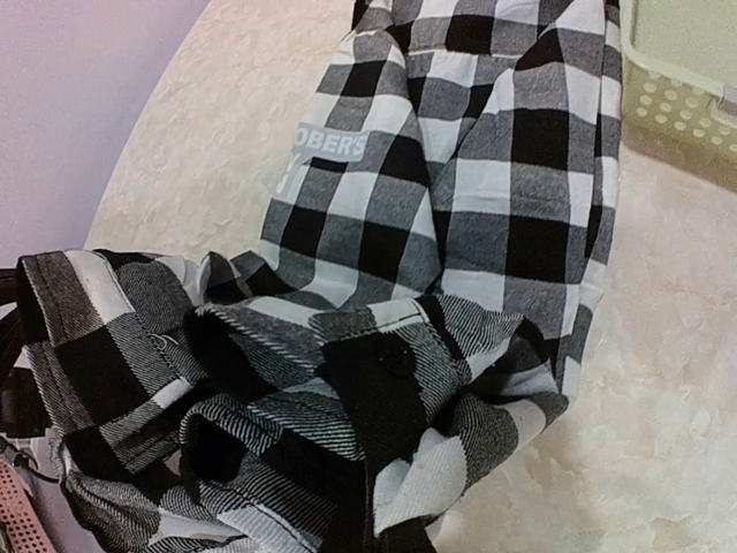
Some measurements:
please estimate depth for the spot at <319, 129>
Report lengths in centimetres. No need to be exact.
The camera is 32 cm from the spot at <319, 129>.
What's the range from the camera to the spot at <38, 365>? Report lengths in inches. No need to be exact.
Looks like 5 in.
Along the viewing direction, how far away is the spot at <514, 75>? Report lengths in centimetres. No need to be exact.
Looks like 24 cm.
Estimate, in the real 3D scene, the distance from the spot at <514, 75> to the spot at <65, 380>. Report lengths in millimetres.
Close to 322 mm.
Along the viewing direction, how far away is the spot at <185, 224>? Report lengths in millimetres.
Somewhere near 398 mm.
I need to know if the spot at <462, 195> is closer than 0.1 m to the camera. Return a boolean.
False
